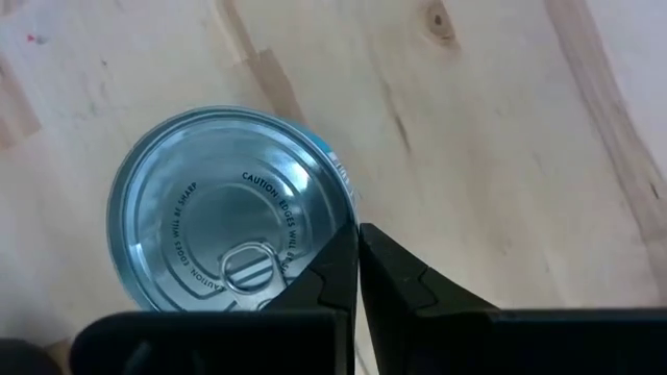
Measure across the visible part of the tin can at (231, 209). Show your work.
Actual size ≈ 8.5 cm
Endpoints: (107, 209), (348, 209)
Size in the image = 348 - 107 = 241 px
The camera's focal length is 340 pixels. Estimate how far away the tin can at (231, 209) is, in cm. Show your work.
Distance = focal length × actual size / size in the image = 340 × 8.5 / 241 = 12.0 cm
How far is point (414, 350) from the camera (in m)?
0.061
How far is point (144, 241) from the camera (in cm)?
12.0
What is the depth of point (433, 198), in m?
0.134
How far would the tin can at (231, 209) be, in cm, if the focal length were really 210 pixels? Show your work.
Distance = focal length × actual size / size in the image = 210 × 8.5 / 241 = 7.4 cm
